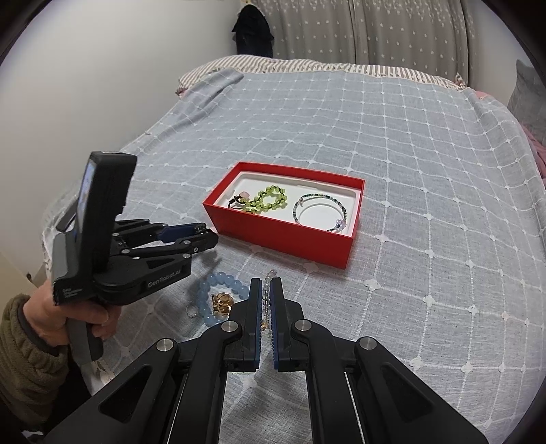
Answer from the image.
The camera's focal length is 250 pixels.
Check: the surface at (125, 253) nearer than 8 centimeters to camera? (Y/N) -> N.
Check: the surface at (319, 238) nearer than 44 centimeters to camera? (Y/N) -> Y.
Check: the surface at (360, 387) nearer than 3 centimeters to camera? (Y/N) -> N.
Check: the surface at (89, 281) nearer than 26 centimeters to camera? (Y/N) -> Y.
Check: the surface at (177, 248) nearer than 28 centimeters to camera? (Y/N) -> Y.
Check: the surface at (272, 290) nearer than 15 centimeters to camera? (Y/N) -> Y.
